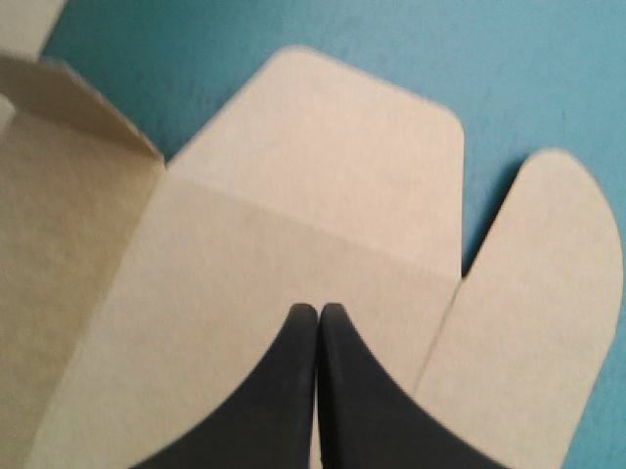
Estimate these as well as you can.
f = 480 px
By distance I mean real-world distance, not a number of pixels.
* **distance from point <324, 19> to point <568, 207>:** 7.5 inches
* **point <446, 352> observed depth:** 11.4 inches
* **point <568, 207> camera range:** 11.9 inches
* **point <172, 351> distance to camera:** 10.9 inches
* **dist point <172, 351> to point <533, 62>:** 11.1 inches
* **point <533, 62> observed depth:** 12.1 inches
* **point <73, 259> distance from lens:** 10.8 inches
